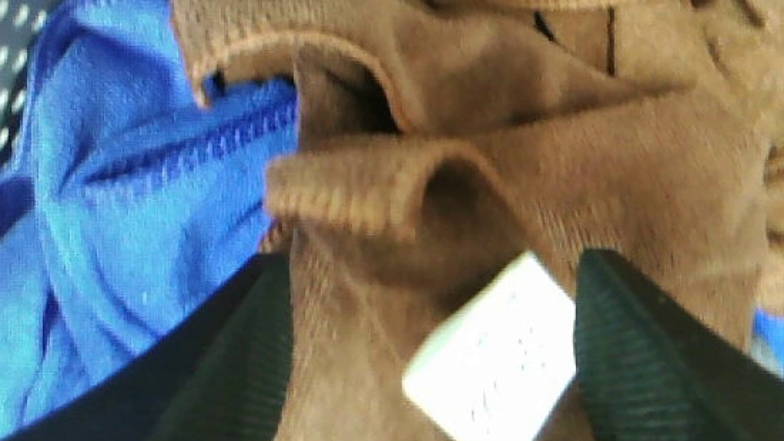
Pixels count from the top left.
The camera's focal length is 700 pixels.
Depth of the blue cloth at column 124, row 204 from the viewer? about 15.4 centimeters
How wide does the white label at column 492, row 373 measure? about 3.7 centimeters
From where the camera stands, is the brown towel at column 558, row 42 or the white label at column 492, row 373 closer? the white label
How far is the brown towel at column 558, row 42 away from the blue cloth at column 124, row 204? about 12.5 centimeters
